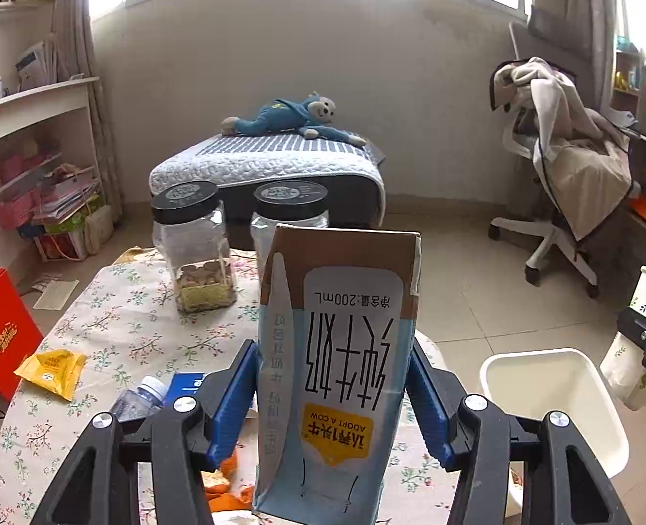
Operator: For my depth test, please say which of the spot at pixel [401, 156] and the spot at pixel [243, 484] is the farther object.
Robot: the spot at pixel [401, 156]
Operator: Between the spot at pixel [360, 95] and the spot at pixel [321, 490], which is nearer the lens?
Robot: the spot at pixel [321, 490]
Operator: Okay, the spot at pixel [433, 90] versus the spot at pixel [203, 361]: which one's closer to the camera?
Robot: the spot at pixel [203, 361]
